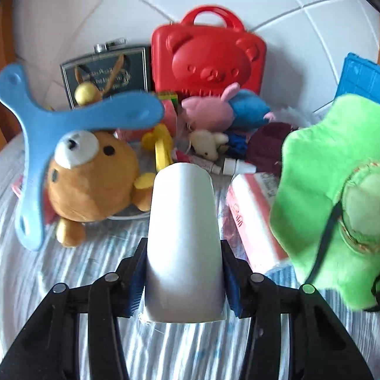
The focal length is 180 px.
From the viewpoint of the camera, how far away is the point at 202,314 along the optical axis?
0.229 feet

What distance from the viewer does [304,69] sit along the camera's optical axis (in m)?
0.45

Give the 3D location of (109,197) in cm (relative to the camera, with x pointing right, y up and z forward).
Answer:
(-8.1, -0.6, 16.9)

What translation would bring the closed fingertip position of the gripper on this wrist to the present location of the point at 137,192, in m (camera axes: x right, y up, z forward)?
(-0.053, 0.037, 0.067)

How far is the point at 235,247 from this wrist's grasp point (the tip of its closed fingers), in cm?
9.6

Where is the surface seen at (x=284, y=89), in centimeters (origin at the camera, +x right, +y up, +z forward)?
(34.9, 36.9, 52.0)

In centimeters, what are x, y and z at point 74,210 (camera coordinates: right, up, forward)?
(-11.8, -2.0, 15.7)

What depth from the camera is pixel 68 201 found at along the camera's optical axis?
0.499 ft

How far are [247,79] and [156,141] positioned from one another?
30.4 cm

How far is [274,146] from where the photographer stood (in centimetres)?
24.5

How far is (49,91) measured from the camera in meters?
0.45

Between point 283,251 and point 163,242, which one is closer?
point 163,242

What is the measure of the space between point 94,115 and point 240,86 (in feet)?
1.23

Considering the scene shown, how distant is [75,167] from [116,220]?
0.301 ft

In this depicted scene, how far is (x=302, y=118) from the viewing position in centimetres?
45.5

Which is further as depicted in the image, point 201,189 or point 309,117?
point 309,117

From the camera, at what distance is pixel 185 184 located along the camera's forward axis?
11.5 cm

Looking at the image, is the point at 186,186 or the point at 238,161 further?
the point at 238,161

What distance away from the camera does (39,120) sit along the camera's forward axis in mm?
141

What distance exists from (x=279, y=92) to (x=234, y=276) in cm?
67.7

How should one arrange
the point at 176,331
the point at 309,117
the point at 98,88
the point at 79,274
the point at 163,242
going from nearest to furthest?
the point at 163,242
the point at 176,331
the point at 79,274
the point at 98,88
the point at 309,117

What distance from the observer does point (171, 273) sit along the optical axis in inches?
3.21

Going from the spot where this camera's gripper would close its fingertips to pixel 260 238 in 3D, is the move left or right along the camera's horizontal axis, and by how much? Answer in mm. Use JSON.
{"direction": "right", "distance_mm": 76}

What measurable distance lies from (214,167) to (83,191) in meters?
0.19

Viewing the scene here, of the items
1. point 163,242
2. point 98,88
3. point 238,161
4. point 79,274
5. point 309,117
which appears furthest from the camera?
point 309,117

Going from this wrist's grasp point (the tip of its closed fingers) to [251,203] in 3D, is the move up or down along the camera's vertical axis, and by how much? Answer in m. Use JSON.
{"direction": "up", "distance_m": 0.027}

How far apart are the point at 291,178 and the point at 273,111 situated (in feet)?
1.45
